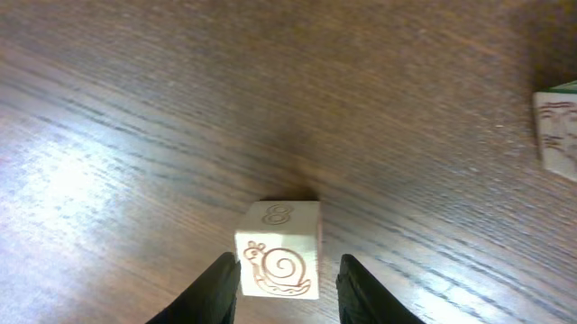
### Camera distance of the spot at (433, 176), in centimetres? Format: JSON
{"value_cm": 12}

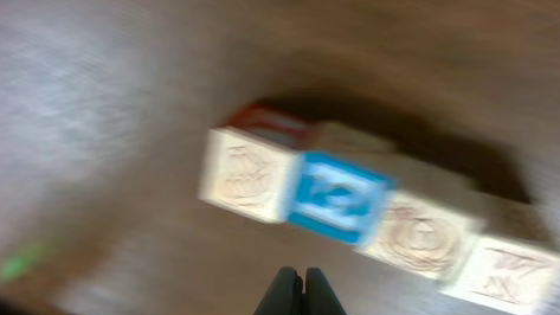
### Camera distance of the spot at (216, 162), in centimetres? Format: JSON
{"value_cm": 14}

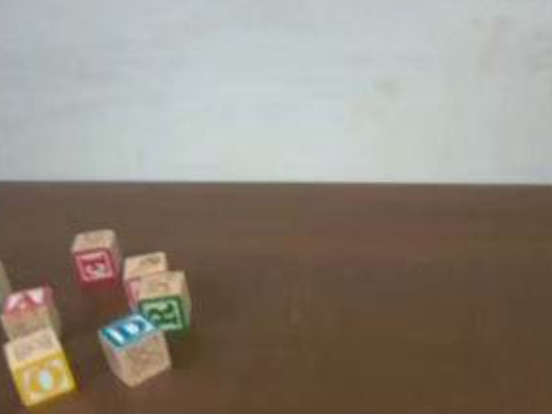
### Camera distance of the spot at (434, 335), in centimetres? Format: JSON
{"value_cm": 41}

